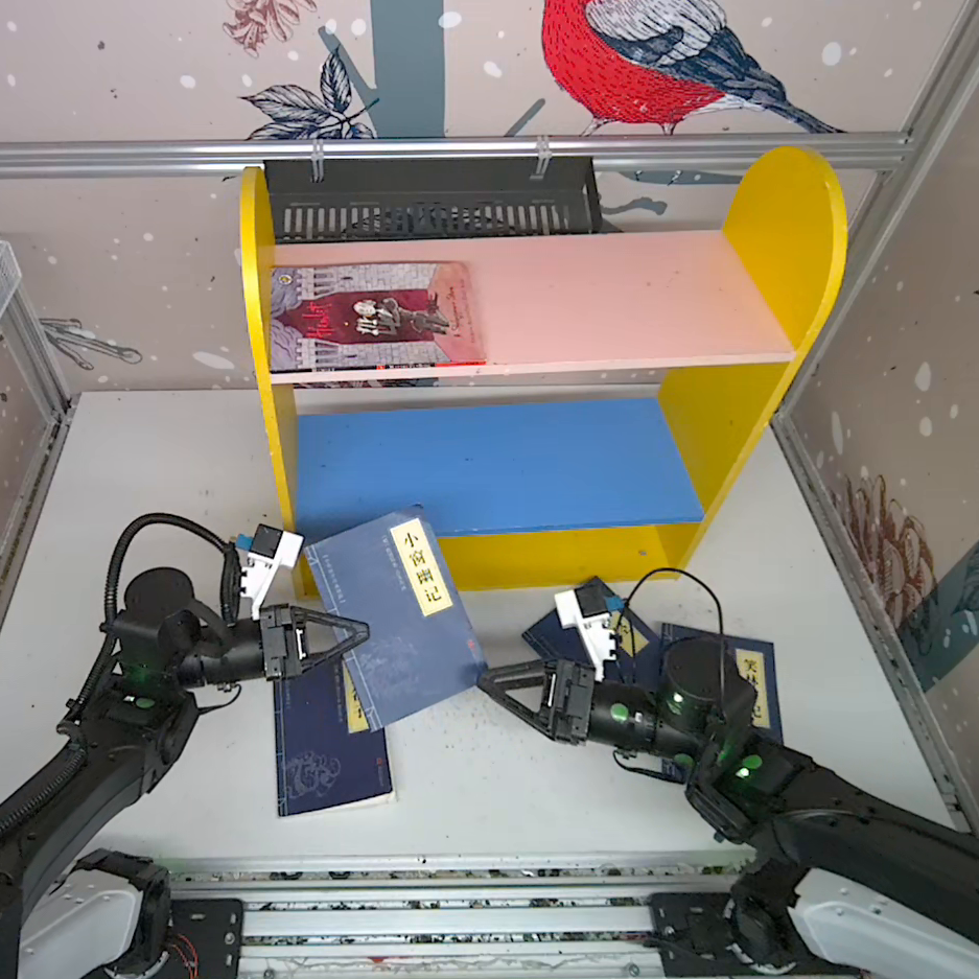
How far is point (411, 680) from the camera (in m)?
0.72
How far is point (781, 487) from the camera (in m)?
1.12
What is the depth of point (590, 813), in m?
0.83
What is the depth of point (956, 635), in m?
0.89
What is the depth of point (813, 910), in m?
0.61
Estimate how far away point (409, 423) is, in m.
1.00
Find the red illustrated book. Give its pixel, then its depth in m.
(324, 318), 0.717 m
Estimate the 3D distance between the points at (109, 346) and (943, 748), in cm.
126.0
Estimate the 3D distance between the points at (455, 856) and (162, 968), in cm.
30.6
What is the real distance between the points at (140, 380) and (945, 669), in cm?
118.3
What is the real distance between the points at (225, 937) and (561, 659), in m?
0.43
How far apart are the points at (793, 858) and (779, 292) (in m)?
0.52
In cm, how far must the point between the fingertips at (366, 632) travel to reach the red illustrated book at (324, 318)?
30.4
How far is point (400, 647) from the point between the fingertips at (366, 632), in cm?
3.6
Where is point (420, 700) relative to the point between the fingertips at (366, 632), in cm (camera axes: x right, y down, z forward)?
5.2, 6.2, -1.1
